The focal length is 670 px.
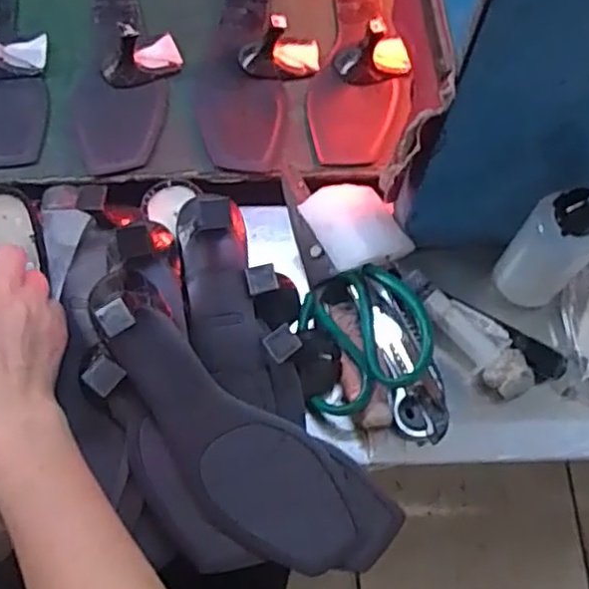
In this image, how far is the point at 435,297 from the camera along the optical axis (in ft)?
1.518

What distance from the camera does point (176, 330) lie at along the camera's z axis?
0.428 metres

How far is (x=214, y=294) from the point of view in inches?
17.46

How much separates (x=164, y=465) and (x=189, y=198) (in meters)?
0.179

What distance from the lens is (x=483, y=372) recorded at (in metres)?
0.458

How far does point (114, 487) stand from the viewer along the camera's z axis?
430mm

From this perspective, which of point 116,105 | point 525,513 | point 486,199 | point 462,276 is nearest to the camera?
point 486,199

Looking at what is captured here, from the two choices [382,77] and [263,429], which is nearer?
[263,429]

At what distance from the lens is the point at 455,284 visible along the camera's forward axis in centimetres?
51.7

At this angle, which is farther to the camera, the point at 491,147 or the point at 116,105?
the point at 116,105

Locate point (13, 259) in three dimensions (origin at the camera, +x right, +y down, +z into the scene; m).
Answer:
(-0.189, -0.024, 0.447)

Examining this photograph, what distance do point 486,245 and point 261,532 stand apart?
0.869ft

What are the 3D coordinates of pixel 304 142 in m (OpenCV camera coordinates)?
(0.008, -0.128, 0.561)

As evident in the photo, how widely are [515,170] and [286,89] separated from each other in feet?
0.783

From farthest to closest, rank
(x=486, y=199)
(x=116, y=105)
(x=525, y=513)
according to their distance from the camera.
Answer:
(x=525, y=513)
(x=116, y=105)
(x=486, y=199)

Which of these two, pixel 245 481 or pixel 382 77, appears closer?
pixel 245 481

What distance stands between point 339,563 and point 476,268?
237mm

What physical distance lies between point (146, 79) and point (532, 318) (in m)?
0.376

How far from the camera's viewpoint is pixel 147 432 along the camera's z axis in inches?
16.80

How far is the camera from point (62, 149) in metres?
0.555

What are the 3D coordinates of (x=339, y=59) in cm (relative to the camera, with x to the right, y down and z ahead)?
(3.9, -20.7, 58.7)

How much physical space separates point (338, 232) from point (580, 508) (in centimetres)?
102.4

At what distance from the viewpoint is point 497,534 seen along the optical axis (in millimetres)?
1193
